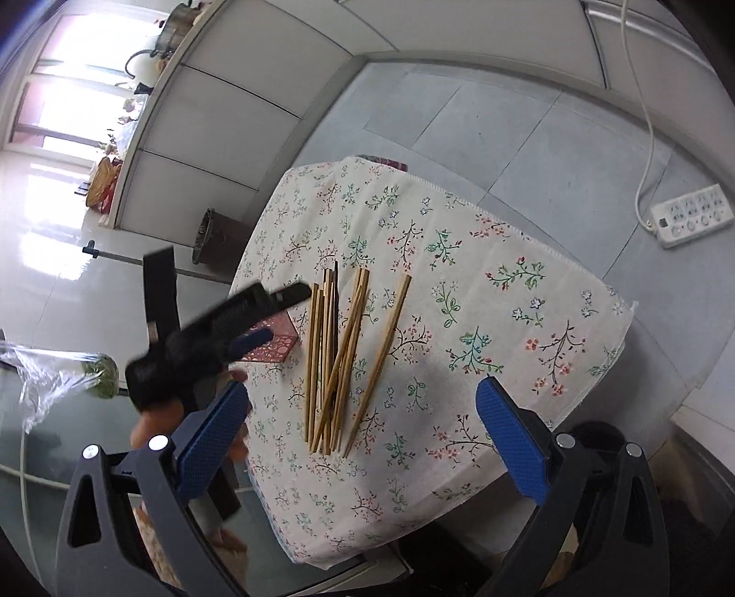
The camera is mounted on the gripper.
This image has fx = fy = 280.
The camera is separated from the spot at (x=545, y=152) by 43 cm.
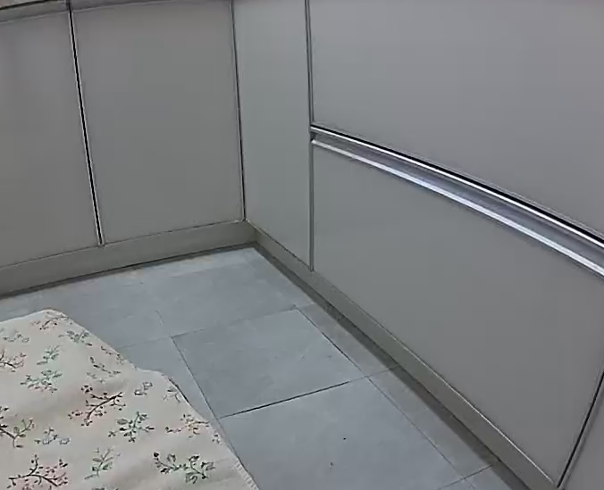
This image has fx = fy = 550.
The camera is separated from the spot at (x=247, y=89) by 136 cm.
